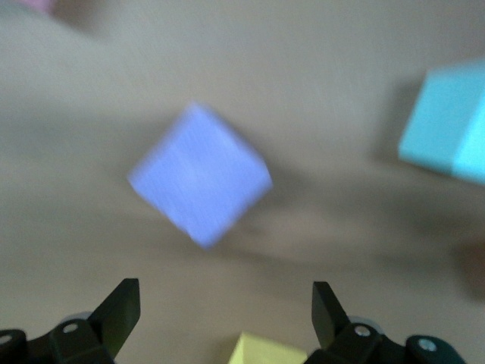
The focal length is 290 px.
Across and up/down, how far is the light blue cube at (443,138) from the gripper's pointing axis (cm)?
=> Move 12.7 cm right and 8.9 cm up.
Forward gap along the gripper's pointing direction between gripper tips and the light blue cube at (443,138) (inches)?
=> Close to 0.6 in.
